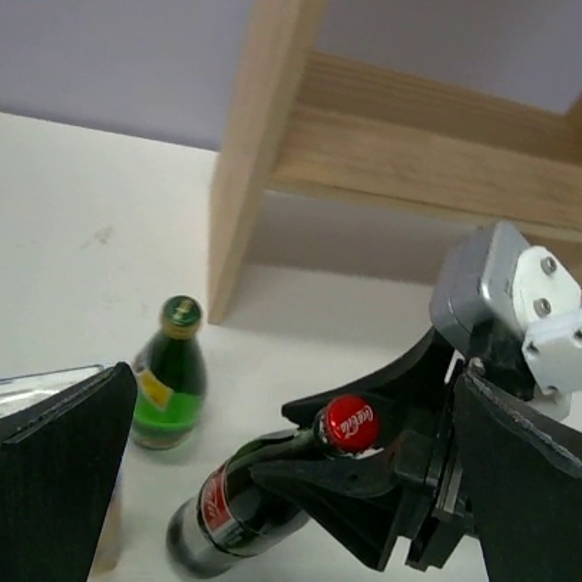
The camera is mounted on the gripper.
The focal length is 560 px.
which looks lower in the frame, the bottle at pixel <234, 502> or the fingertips The bottle at pixel <234, 502>
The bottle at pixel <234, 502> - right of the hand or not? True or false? False
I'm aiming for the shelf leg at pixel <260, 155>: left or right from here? left
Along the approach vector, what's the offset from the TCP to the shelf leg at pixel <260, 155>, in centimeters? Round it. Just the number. 28
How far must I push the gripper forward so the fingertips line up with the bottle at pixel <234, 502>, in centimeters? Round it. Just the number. 4
